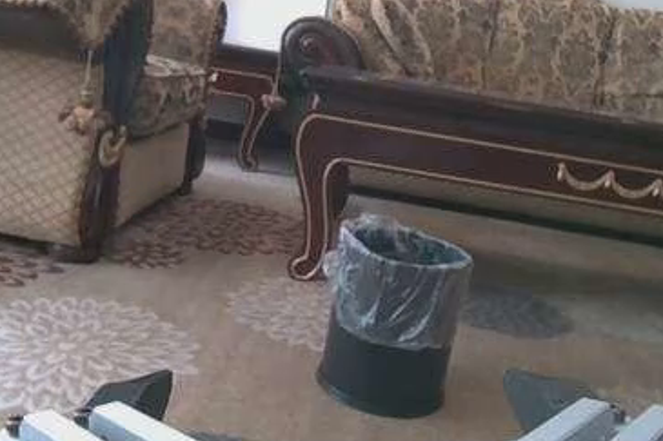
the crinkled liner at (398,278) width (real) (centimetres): 24.5
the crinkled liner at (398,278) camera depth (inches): 43.8
